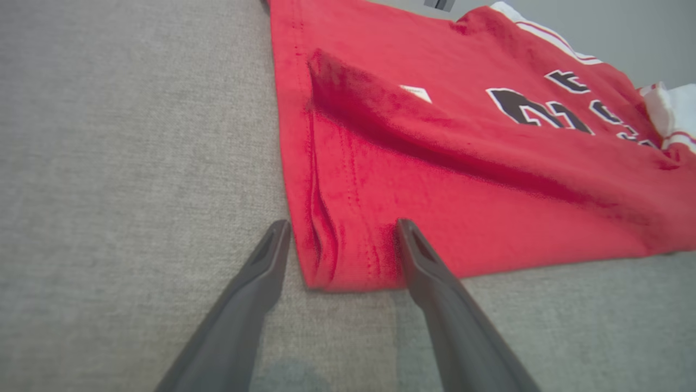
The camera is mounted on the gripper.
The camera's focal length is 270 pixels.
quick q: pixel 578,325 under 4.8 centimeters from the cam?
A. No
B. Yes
A

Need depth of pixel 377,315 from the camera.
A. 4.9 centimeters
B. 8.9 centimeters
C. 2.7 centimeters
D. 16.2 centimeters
B

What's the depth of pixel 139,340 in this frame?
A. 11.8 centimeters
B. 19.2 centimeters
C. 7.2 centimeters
C

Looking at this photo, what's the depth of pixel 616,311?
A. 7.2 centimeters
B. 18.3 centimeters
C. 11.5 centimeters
C

